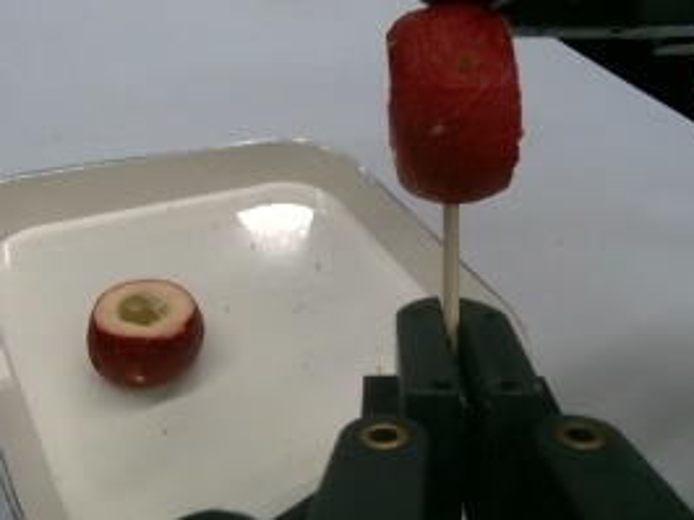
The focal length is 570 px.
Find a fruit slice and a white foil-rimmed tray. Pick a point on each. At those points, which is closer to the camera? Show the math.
Fruit slice: at (144, 330), depth ~ 15.0 cm
White foil-rimmed tray: at (256, 220), depth ~ 22.5 cm
Depths: 15.0 < 22.5
Closer: fruit slice
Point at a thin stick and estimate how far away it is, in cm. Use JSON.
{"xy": [452, 205], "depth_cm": 7.9}
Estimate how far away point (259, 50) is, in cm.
34.9
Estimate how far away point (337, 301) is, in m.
0.20
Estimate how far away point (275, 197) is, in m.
0.24
